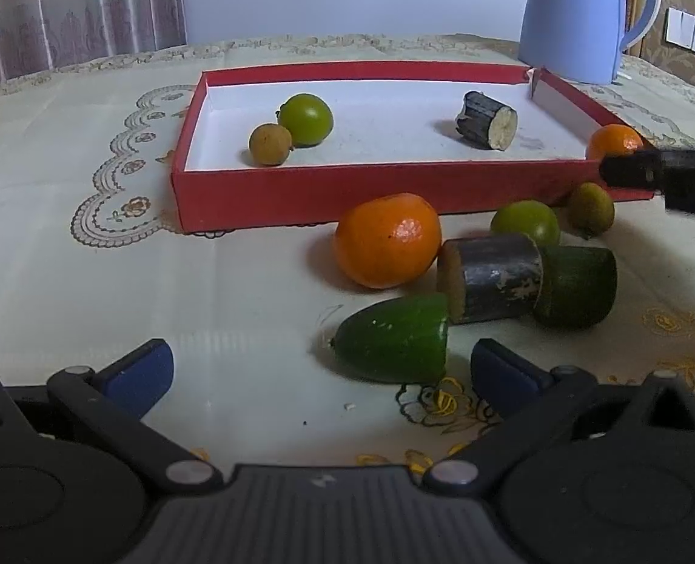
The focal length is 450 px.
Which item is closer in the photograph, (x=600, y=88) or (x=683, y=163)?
(x=683, y=163)

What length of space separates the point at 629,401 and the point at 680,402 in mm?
12

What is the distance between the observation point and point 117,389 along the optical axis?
0.104 metres

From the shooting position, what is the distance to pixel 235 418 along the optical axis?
0.468ft

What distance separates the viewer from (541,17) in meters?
0.501

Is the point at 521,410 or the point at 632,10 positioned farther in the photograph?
the point at 632,10

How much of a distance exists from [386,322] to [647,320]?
134mm

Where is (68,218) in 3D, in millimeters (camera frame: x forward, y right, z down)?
(227, -163, -34)

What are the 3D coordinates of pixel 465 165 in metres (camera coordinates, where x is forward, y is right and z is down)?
(0.216, 0.060, -0.058)

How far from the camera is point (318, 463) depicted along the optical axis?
13.2cm

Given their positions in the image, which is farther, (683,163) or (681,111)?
(681,111)

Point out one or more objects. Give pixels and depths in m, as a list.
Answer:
- red tray (299,198): 0.215 m
- yellow-green fruit (590,208): 0.224 m
- blue kettle (578,7): 0.463 m
- small brown fruit (270,143): 0.258 m
- embroidered tablecloth (33,243): 0.207 m

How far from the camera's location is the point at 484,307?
170mm

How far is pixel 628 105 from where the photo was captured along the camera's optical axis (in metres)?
0.452

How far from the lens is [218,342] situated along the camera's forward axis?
168 mm

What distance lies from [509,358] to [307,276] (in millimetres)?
107

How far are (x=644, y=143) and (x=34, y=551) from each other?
372mm

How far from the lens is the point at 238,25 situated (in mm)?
1122
